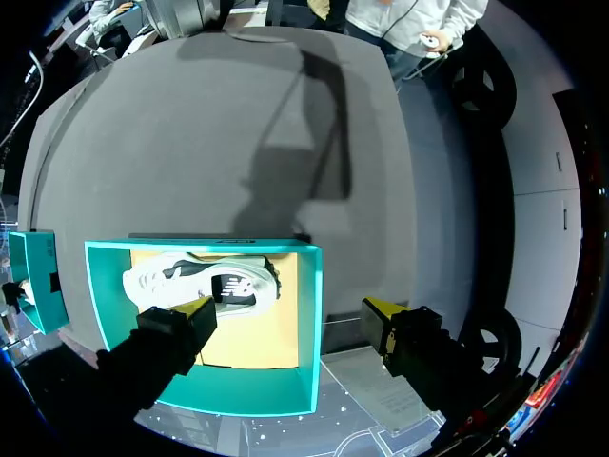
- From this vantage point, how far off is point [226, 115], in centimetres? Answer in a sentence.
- The distance from the camera to point [226, 115] is 35 centimetres.
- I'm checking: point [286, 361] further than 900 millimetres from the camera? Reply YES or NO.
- NO
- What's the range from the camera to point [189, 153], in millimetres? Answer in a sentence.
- Point [189, 153] appears at a camera distance of 344 millimetres.
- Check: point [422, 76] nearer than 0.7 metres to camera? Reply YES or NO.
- NO
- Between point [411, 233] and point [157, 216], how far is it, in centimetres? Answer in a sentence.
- Point [157, 216] and point [411, 233] are 55 centimetres apart.
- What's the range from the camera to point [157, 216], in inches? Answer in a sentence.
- Measured from the camera, point [157, 216] is 13 inches away.
